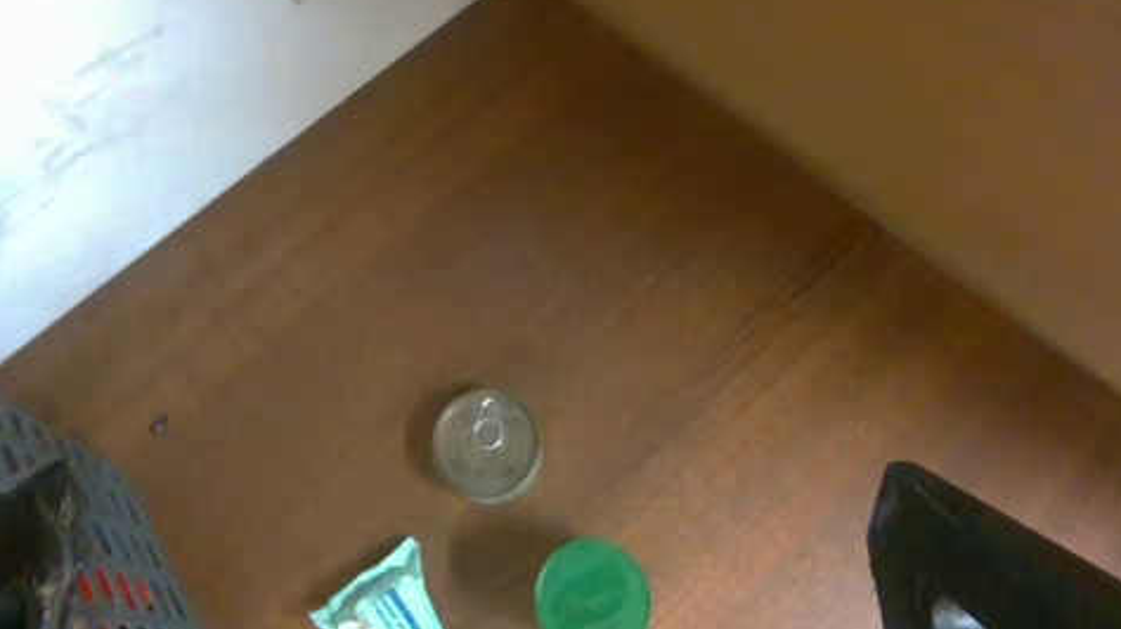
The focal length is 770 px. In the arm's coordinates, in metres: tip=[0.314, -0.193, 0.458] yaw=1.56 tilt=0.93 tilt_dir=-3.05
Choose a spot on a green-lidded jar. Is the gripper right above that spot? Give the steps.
Green-lidded jar: pixel (592, 580)
Going straight down, the gripper lands at: (578, 603)
Gap right in the picture ≈ 0.009 m
Gap up in the picture ≈ 0.012 m
Picture right, in the arm's axes = (cos(yaw), sin(yaw)) = (cos(1.56), sin(1.56)) = (0.011, 1.000)
Picture up, in the arm's axes = (-sin(yaw), cos(yaw)) = (-1.000, 0.011)
Move = gap right × picture right + gap up × picture up = 0.009 × (0.011, 1.000) + 0.012 × (-1.000, 0.011) = (-0.012, 0.009) m
Goal = tip + move = (0.314, -0.193) + (-0.012, 0.009) = (0.302, -0.184) m
Distance to move = √((-0.012)² + 0.009²) = 0.015 m
Lined up (within 0.02 m)? 0.015 < 0.02, so yes
